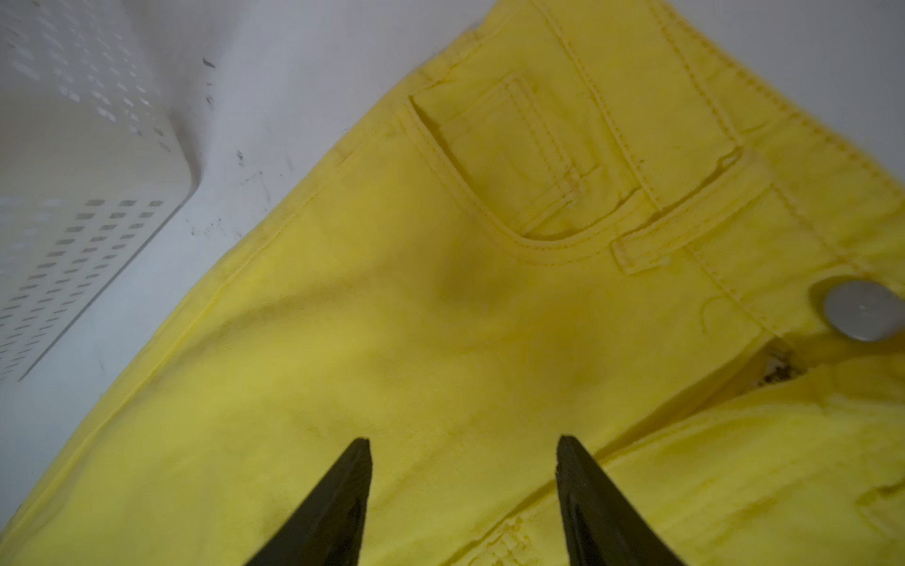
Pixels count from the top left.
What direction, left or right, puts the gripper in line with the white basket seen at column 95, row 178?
left
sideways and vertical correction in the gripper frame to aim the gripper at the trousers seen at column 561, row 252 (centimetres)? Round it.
4 to the right; 4 up
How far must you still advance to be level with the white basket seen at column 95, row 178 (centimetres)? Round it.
9
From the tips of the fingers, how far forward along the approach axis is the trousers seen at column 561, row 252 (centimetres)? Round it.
6
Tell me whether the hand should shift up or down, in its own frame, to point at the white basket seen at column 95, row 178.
up
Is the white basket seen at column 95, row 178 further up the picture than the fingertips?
yes
